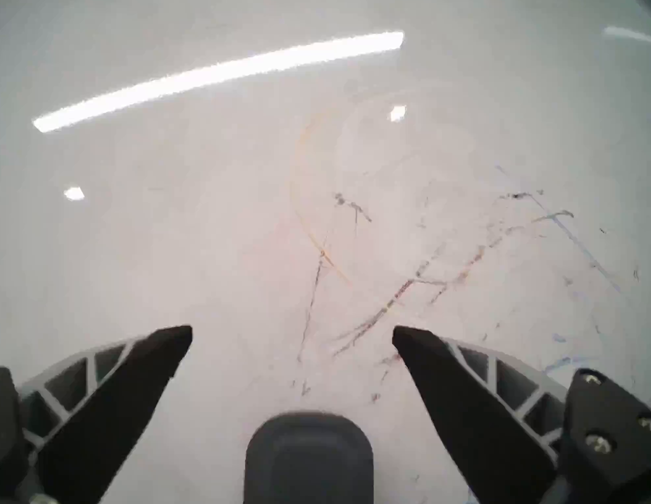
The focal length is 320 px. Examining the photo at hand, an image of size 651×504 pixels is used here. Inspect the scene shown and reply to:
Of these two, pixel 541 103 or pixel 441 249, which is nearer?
pixel 441 249

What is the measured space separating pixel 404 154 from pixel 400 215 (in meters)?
0.047

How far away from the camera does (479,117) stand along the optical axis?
0.235 metres

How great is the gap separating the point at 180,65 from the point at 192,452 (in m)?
0.270

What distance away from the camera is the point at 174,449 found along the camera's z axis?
0.488 ft

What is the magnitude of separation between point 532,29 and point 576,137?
0.138m

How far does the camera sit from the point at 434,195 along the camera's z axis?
210 mm

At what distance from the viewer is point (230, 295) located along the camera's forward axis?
177 millimetres

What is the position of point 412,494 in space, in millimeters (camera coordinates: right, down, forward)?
(47, 125, 153)

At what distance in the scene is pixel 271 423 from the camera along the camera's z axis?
0.464 ft

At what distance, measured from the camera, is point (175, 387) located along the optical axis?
15.9cm

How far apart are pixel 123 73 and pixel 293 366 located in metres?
0.259

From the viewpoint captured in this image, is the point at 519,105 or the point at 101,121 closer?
the point at 101,121

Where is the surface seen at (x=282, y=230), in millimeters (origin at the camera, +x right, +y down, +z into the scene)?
(-25, -13, 192)

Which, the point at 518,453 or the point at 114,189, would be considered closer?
the point at 518,453

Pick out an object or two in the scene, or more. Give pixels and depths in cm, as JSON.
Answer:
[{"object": "eraser", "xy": [306, 492], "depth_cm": 12.9}]

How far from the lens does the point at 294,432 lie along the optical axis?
0.139 meters

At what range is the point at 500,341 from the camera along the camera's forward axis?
18.3 centimetres
